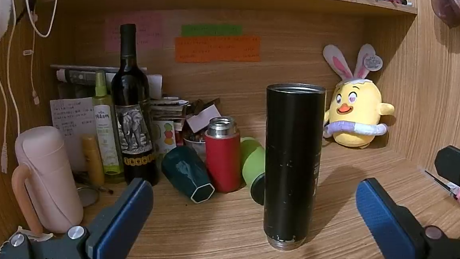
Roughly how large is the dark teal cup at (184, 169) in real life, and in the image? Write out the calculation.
Real span ≈ 10.5 cm
Edges: (170, 150), (207, 199)
Apparent span = √((207 − 170)² + (199 − 150)²) = 61 px
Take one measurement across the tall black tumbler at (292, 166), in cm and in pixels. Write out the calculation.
Real span ≈ 6.0 cm
Edges: (265, 164), (319, 169)
Apparent span = √((319 − 265)² + (169 − 164)²) = 54 px
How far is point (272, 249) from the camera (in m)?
0.289
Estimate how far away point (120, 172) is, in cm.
41.9
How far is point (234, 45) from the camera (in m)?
0.588
